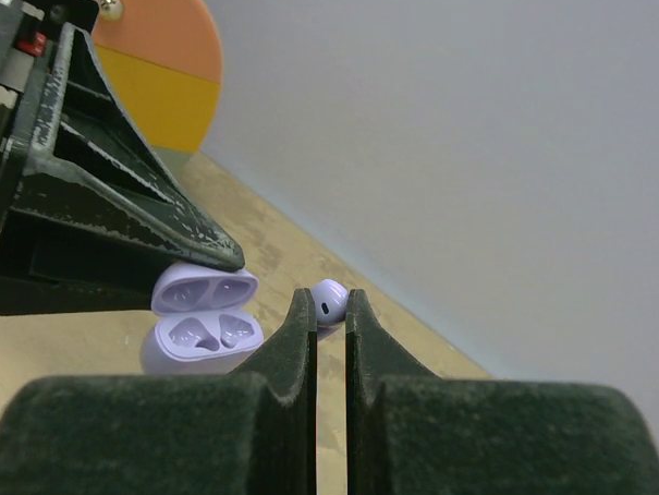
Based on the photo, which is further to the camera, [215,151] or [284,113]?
[215,151]

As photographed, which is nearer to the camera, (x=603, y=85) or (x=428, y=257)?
(x=603, y=85)

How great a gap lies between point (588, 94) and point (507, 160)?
110mm

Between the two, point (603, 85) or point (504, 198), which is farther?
point (504, 198)

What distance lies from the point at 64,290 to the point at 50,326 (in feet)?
0.75

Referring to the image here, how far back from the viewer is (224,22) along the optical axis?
62.2 cm

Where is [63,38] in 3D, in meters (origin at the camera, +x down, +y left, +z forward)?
(-0.081, 0.103, 0.166)

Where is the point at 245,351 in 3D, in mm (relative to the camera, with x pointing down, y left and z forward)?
(42, 33, 170)

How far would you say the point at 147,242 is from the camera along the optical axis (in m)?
0.15

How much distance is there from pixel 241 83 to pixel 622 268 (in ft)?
1.89

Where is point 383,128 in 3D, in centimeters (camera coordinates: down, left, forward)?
(-16.0, -7.3, 57.6)

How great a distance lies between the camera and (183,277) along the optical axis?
0.507ft

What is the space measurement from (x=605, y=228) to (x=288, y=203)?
1.409 feet

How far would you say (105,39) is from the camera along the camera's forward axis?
1.137 feet

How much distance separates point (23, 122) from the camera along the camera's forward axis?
0.12m

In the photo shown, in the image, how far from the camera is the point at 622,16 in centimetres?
43.9

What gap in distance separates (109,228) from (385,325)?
45.5 cm

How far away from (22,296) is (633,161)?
56.7 centimetres

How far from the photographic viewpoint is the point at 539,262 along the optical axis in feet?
1.80

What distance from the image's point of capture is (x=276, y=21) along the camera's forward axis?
0.59m

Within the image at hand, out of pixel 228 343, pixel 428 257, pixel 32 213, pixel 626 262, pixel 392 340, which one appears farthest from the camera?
pixel 428 257

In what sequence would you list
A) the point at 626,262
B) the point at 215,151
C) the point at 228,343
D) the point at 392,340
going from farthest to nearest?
the point at 215,151 → the point at 626,262 → the point at 228,343 → the point at 392,340

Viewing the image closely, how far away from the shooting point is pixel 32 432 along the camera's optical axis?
0.03 m
